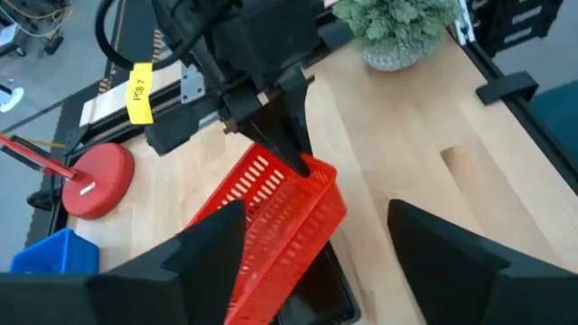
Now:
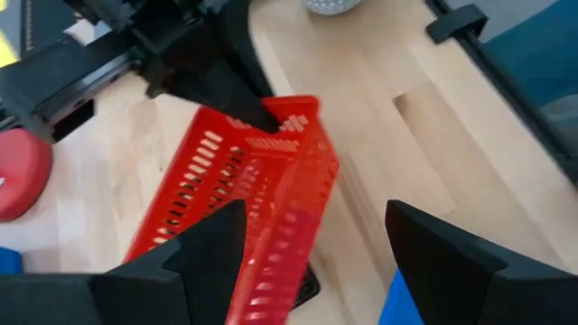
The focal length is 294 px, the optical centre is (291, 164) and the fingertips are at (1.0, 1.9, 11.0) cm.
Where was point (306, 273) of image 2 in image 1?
[345, 303]
